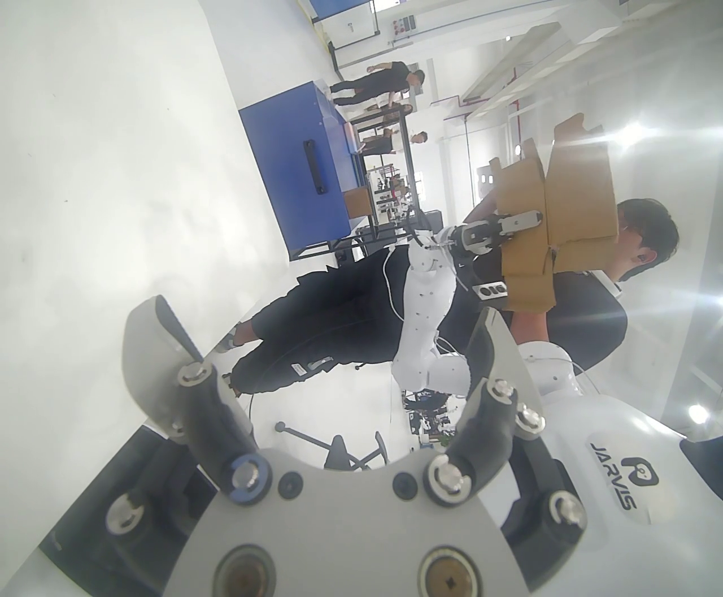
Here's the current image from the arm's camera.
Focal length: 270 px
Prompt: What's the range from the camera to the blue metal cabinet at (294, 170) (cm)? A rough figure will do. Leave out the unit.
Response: 75

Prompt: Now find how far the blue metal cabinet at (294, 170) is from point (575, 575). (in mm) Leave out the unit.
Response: 889

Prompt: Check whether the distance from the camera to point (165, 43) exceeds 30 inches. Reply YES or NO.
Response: NO.

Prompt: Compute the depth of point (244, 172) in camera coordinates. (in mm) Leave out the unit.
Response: 568

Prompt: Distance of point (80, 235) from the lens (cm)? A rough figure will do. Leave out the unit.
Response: 25

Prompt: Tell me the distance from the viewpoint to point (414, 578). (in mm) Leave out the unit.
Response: 44

